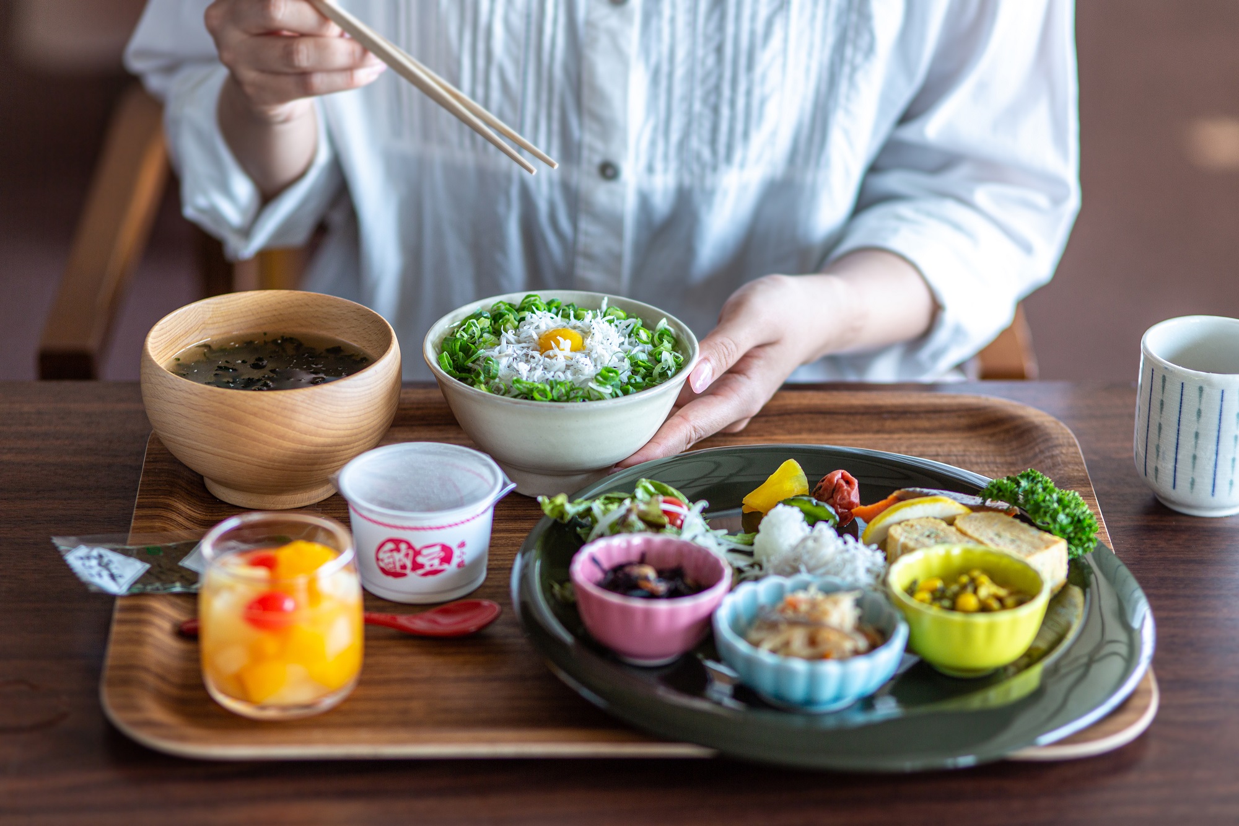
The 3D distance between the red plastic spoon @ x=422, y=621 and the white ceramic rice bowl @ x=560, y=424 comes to 113 mm.
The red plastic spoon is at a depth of 589 mm.
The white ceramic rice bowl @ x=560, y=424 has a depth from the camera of 642 mm.
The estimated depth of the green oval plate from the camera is 522 mm.
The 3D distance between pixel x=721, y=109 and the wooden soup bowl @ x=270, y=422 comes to 424 mm.
